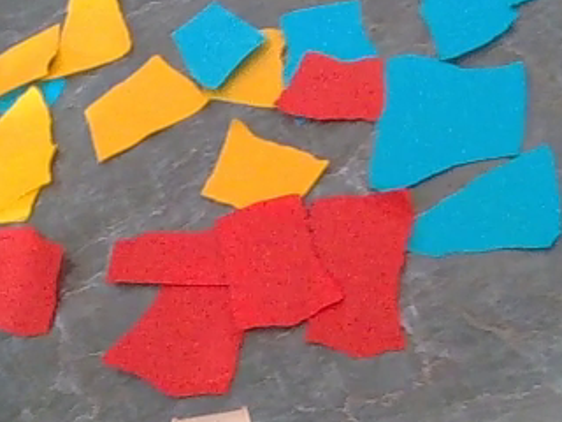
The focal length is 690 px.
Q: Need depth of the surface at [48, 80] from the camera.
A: 39 centimetres.
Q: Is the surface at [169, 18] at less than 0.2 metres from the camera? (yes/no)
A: No.
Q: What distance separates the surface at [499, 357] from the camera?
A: 24 centimetres.
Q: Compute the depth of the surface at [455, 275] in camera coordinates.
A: 26 centimetres.
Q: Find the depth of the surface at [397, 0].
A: 34 centimetres.
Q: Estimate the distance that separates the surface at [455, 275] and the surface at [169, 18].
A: 22 centimetres.
